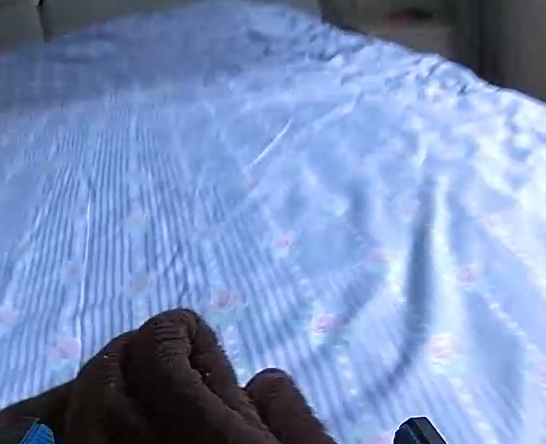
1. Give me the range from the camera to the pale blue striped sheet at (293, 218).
37.9 centimeters
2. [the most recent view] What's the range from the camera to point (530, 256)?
31.1 centimeters
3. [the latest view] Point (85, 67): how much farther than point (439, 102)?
40.4 centimeters
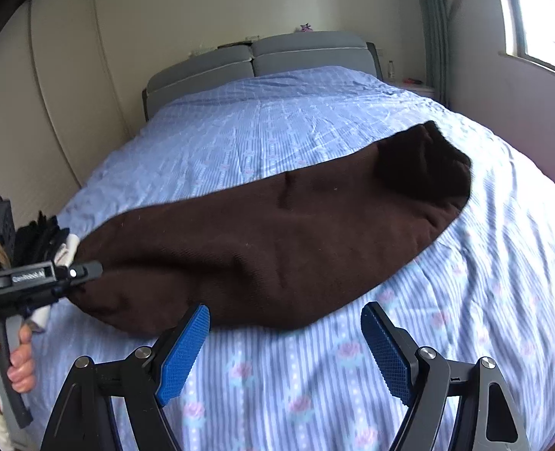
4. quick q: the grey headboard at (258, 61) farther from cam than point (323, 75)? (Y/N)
Y
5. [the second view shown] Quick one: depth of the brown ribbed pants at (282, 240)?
25.0 centimeters
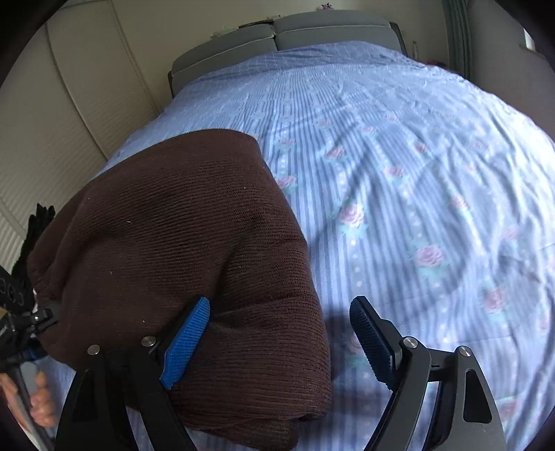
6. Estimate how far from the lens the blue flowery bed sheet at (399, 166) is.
16.8 centimeters
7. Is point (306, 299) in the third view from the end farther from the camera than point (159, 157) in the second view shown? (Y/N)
N
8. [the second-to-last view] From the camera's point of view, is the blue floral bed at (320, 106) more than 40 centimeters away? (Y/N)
Y
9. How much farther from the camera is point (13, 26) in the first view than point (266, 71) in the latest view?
57.8 centimeters
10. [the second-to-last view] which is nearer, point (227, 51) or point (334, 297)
point (334, 297)
